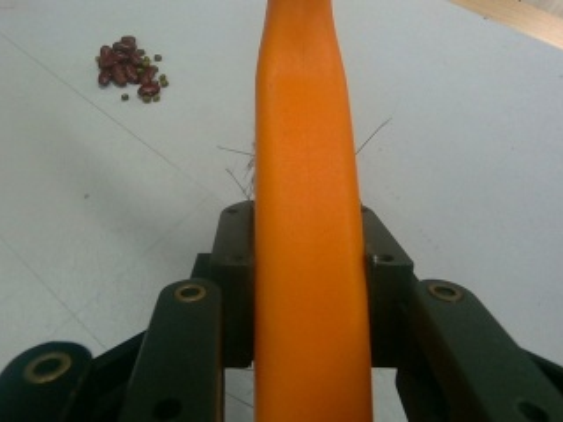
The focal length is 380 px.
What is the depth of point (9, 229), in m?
0.197
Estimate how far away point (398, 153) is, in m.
0.244
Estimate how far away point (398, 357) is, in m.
0.077
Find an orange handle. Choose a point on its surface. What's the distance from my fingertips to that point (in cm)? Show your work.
Where the fingertips would meet: at (290, 233), depth ≈ 11.2 cm
Orange handle: at (314, 382), depth ≈ 6.9 cm
Forward = object depth − fingertip depth = 6.9 − 11.2 = -4.3 cm
Right of the fingertips ≈ 0.1 cm
Down from the fingertips ≈ 2.5 cm
Straight-line distance = √(forward² + right² + down²) = √((-4.3)² + 0.1² + 2.5²) = 5.0 cm
